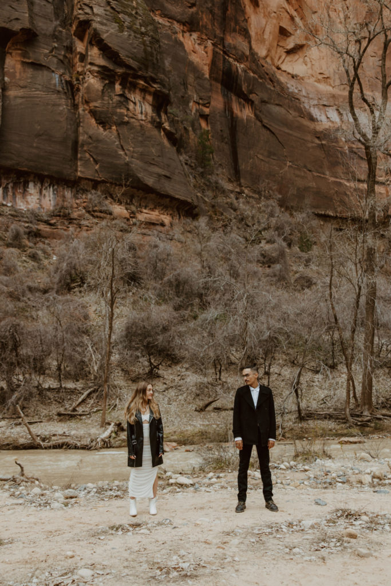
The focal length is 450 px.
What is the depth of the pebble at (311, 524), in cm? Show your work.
Edges: (300, 525), (321, 521)
Actual size: about 21.4 cm
Apparent size = sqrt((321 - 300)^2 + (525 - 521)^2) = 21 px
Depth = focal length * actual size / apparent size = 450 * 21.4 / 21 = 458.6 cm
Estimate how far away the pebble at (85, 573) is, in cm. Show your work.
Edges: (76, 573), (93, 573)
Actual size: about 13.3 cm
Apparent size = 93 - 76 = 17 px
Depth = focal length * actual size / apparent size = 450 * 13.3 / 17 = 352.1 cm
